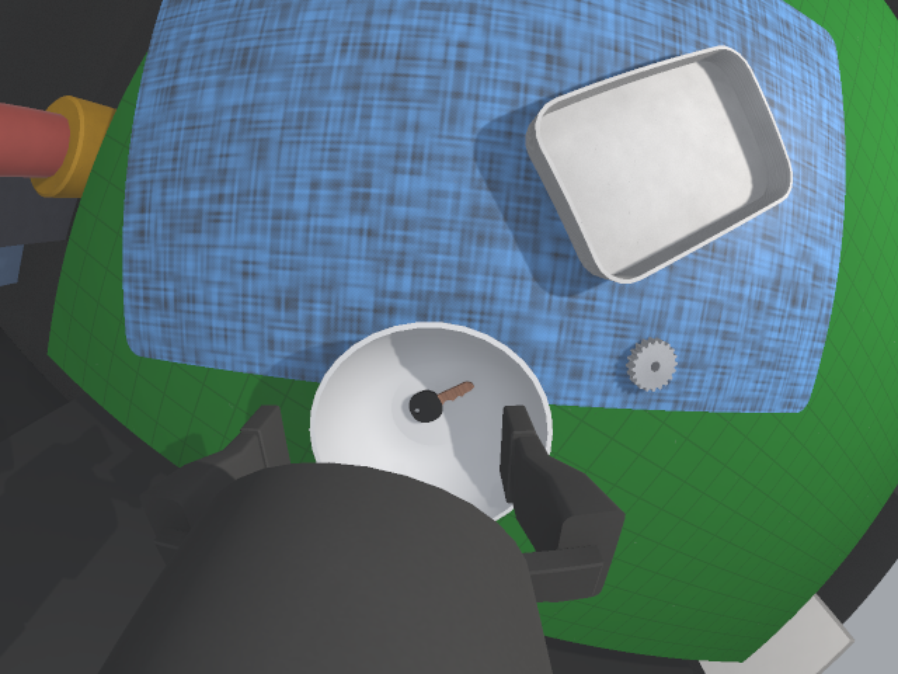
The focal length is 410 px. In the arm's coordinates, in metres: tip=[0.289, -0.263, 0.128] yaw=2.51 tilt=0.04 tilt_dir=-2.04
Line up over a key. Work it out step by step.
Key: at (435, 402)
Spot straight below the gripper: (416, 340)
Gap right in the image ≈ 0.010 m
Gap up in the image ≈ -0.046 m
Image right, in the arm's axes = (cos(yaw), sin(yaw)) = (cos(2.51), sin(2.51)) = (-0.807, 0.590)
Image up, in the arm's axes = (-sin(yaw), cos(yaw)) = (-0.590, -0.807)
Move = gap right × image right + gap up × image up = 0.010 × (-0.807, 0.590) + (-0.046) × (-0.590, -0.807) = (0.019, 0.043) m
Target = tip + move = (0.289, -0.263) + (0.019, 0.043) = (0.308, -0.220) m
Length of the move = √(0.019² + 0.043²) = 0.047 m
Lined up already (within 0.02 m)? 0.047 ≥ 0.02, so no
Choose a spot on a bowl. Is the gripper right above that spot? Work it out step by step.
Bowl: at (445, 445)
Spot straight below the gripper: (416, 340)
Gap right in the image ≈ 0.016 m
Gap up in the image ≈ -0.081 m
Image right, in the arm's axes = (cos(yaw), sin(yaw)) = (cos(2.51), sin(2.51)) = (-0.807, 0.590)
Image up, in the arm's axes = (-sin(yaw), cos(yaw)) = (-0.590, -0.807)
Move = gap right × image right + gap up × image up = 0.016 × (-0.807, 0.590) + (-0.081) × (-0.590, -0.807) = (0.035, 0.075) m
Target = tip + move = (0.289, -0.263) + (0.035, 0.075) = (0.324, -0.188) m
Length of the move = √(0.035² + 0.075²) = 0.083 m
Lined up (within 0.02 m)? 0.083 ≥ 0.02, so no
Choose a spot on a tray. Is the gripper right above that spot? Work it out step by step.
Tray: at (660, 160)
Spot straight below the gripper: (416, 340)
Gap right in the image ≈ 0.164 m
Gap up in the image ≈ 0.118 m
Image right, in the arm's axes = (cos(yaw), sin(yaw)) = (cos(2.51), sin(2.51)) = (-0.807, 0.590)
Image up, in the arm's axes = (-sin(yaw), cos(yaw)) = (-0.590, -0.807)
Move = gap right × image right + gap up × image up = 0.164 × (-0.807, 0.590) + 0.118 × (-0.590, -0.807) = (-0.202, 0.002) m
Target = tip + move = (0.289, -0.263) + (-0.202, 0.002) = (0.087, -0.261) m
Length of the move = √((-0.202)² + 0.002²) = 0.202 m
Lined up (within 0.02 m)? 0.202 ≥ 0.02, so no
